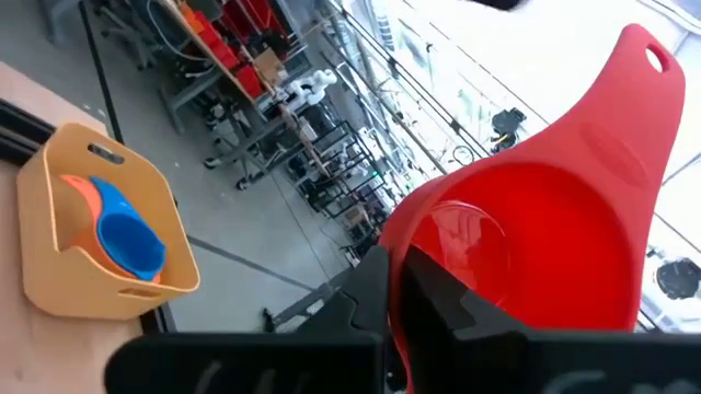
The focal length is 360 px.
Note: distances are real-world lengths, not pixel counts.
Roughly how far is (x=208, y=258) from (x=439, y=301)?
2.608m

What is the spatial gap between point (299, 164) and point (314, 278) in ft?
6.231

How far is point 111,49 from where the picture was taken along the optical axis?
3108mm

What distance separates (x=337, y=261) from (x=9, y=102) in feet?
16.469

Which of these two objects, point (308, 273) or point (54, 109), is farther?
point (308, 273)

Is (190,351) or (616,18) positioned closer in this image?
(190,351)

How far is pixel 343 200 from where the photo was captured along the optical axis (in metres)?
5.465

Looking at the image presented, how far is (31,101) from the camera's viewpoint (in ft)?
1.440

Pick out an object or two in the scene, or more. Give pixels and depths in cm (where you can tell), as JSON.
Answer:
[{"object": "basket", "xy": [55, 174]}, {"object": "red bowl", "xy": [526, 252], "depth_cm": 14.2}]

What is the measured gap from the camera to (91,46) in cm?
280.2

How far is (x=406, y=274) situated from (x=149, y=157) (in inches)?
114.13

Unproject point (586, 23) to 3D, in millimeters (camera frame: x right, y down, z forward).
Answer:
(2026, -1525, 3029)

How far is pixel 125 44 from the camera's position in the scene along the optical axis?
348.1 centimetres

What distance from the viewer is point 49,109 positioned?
460 mm

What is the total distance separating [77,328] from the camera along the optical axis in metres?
0.320

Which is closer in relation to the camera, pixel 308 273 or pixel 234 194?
pixel 234 194

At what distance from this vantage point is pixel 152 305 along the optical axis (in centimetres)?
36.5

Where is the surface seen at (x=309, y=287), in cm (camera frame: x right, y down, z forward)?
(-48.5, 99.8, 404.9)
